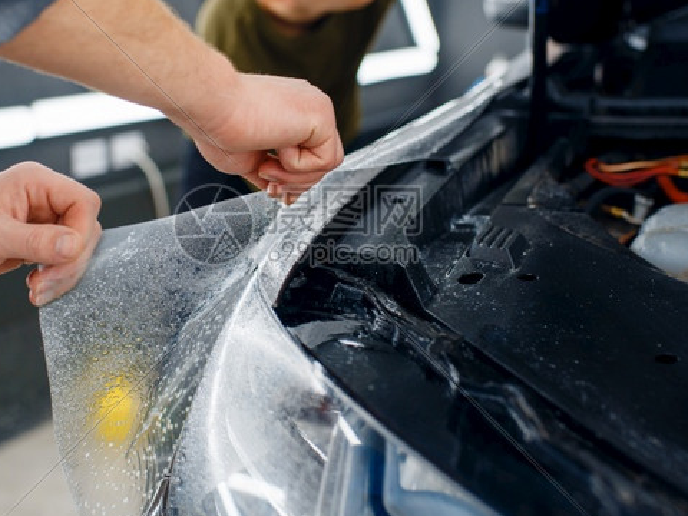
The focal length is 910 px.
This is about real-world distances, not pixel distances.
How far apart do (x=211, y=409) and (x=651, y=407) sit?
14.0 inches

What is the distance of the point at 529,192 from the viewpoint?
109cm

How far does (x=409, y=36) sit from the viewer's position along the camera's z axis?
4.89 meters

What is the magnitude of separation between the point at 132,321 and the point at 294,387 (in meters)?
0.19

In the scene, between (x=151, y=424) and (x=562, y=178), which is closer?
(x=151, y=424)

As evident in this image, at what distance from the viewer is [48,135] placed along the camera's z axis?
8.61 ft

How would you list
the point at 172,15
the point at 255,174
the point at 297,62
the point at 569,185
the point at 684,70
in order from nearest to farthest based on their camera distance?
the point at 172,15 → the point at 255,174 → the point at 569,185 → the point at 684,70 → the point at 297,62

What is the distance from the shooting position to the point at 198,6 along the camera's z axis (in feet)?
11.5

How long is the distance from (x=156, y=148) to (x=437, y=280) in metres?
2.34

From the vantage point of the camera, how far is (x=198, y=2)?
11.4 ft

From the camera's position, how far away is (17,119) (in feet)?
8.25

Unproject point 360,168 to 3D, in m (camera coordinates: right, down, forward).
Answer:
(0.02, -0.10, 0.98)

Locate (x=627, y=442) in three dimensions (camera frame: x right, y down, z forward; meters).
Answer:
(0.19, 0.12, 0.62)

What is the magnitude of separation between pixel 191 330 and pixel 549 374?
0.33 meters

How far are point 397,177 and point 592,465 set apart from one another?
51cm

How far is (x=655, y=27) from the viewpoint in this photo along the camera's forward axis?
5.26 ft

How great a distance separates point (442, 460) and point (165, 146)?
104 inches

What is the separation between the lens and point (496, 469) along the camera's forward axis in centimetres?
60

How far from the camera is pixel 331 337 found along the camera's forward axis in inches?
29.1

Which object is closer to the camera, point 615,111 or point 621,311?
point 621,311

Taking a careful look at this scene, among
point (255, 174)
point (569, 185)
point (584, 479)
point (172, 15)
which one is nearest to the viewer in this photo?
point (584, 479)

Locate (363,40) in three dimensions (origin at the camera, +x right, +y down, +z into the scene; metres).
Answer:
(0.04, -0.49, 2.03)

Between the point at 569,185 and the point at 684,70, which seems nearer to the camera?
the point at 569,185
